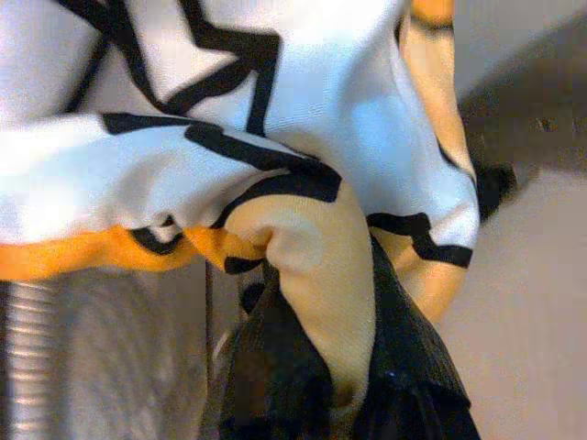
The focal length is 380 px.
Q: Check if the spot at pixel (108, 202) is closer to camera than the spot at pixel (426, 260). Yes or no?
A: Yes.
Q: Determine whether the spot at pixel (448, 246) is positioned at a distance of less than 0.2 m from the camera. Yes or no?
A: Yes.
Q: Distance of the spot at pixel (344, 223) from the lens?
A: ~0.062 m.
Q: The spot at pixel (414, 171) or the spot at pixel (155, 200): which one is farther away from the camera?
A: The spot at pixel (414, 171).
